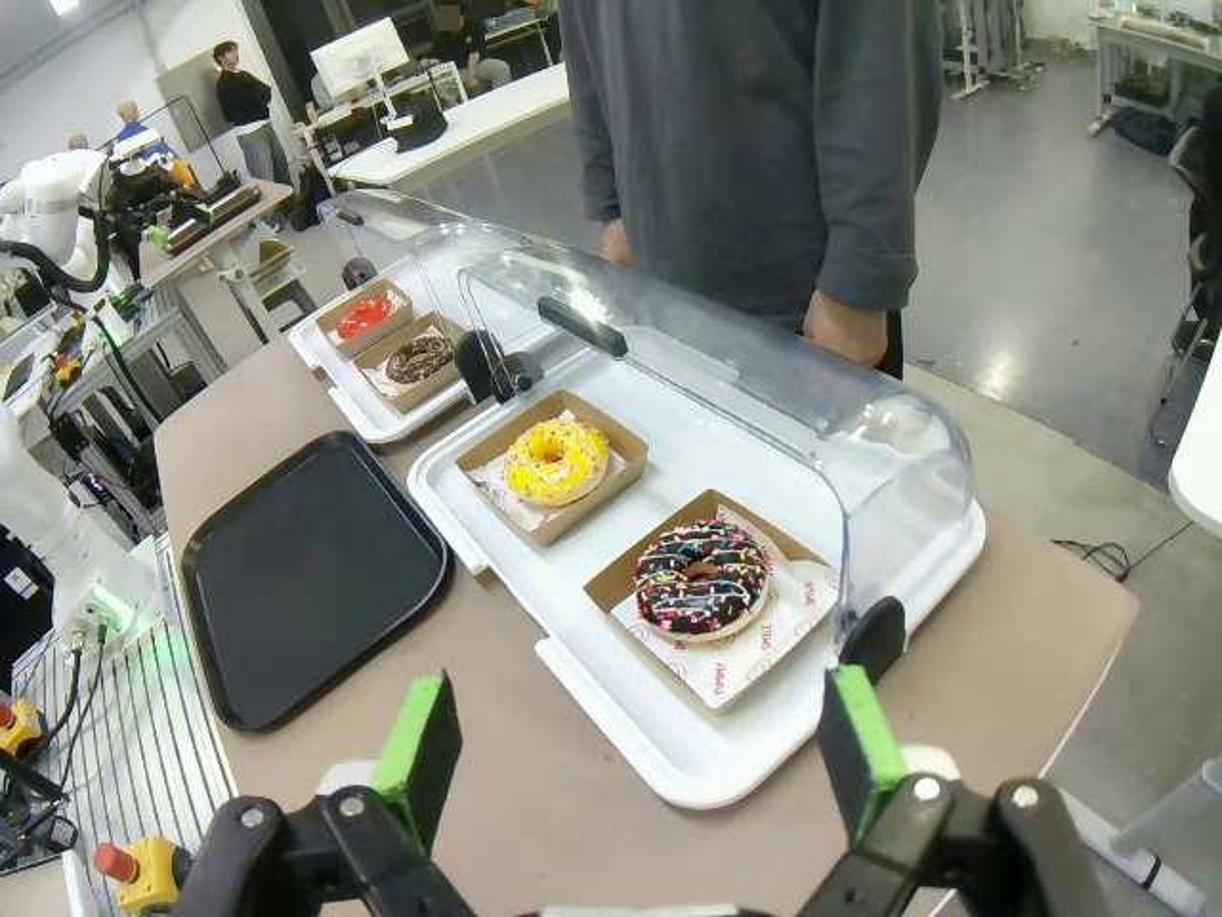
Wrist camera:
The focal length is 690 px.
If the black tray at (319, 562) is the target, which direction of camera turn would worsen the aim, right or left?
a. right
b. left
a
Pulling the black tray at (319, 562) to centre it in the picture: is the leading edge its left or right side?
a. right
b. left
a
